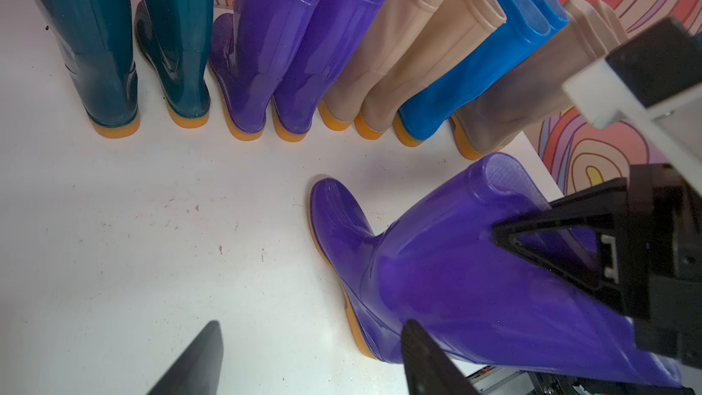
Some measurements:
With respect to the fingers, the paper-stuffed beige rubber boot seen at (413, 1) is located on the right.
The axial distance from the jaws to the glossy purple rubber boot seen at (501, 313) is 9.2 cm.
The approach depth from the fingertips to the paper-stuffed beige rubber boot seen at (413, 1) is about 30.7 cm.
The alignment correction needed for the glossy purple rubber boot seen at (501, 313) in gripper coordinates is 15.0 cm to the right and 10.4 cm down.
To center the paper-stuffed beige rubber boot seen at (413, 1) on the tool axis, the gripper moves 11.5 cm to the right and 10.6 cm up.
